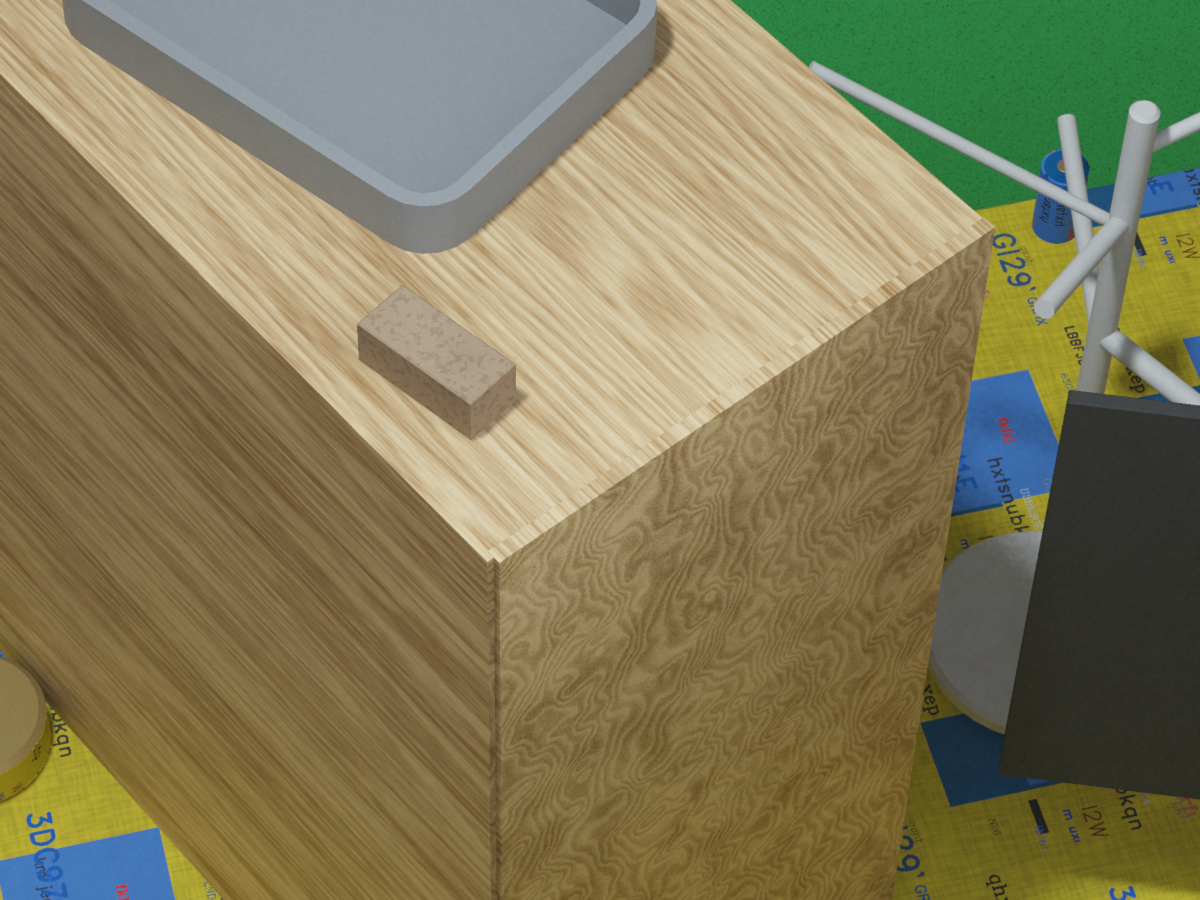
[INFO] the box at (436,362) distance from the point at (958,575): 0.73 metres.
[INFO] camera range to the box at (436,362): 1.61 metres.
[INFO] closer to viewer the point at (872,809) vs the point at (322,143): The point at (322,143).
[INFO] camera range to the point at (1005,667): 2.25 metres.
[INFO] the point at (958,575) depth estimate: 2.28 metres.
